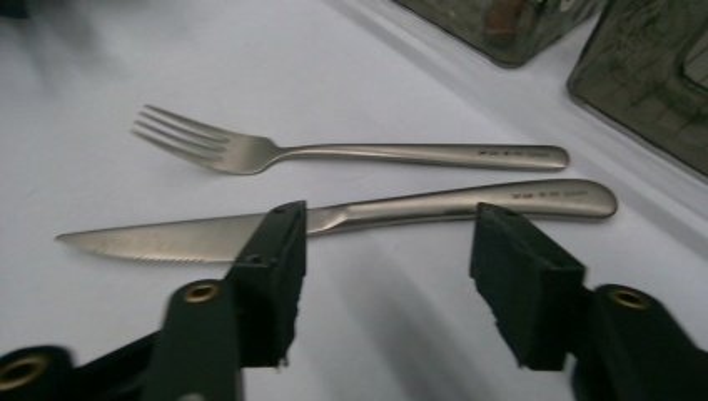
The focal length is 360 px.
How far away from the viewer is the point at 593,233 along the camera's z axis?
136mm

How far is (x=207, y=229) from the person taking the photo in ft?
0.505

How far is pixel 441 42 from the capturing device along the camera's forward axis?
20.3 centimetres

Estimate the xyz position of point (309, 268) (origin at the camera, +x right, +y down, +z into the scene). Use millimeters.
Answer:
(-17, 27, 142)

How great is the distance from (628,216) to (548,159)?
0.036 metres

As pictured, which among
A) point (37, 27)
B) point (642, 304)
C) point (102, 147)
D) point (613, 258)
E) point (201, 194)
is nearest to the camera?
point (642, 304)

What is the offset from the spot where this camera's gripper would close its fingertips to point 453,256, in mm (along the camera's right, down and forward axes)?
(29, 15, 25)

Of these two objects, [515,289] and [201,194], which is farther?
[201,194]

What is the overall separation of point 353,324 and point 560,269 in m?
0.079

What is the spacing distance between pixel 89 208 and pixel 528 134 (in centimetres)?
20.8

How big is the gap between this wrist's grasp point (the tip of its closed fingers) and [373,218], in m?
0.034

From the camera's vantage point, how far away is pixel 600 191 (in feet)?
0.458

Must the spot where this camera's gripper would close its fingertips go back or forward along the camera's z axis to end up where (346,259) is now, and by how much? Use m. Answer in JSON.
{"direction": "forward", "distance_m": 0.030}

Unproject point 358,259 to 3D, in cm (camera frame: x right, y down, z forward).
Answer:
(0.2, 2.3, 14.2)

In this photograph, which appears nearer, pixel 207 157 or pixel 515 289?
pixel 515 289

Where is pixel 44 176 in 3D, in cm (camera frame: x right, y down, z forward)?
(-16.1, -1.3, 18.8)

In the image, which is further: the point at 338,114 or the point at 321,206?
the point at 338,114

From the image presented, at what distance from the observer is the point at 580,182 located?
0.143 m

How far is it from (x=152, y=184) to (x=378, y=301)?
0.123 metres

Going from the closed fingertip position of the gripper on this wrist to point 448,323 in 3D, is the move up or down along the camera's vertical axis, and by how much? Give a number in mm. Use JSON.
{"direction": "down", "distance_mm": 36}

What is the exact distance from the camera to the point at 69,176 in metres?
0.185

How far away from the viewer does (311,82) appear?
0.199 m

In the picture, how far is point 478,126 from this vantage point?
0.169 meters

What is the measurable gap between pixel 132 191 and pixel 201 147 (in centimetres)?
4.0

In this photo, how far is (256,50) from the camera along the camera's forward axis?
0.724 ft

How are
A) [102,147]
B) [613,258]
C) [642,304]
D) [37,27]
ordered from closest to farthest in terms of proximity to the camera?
1. [642,304]
2. [613,258]
3. [102,147]
4. [37,27]

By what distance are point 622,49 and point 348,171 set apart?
11.9cm
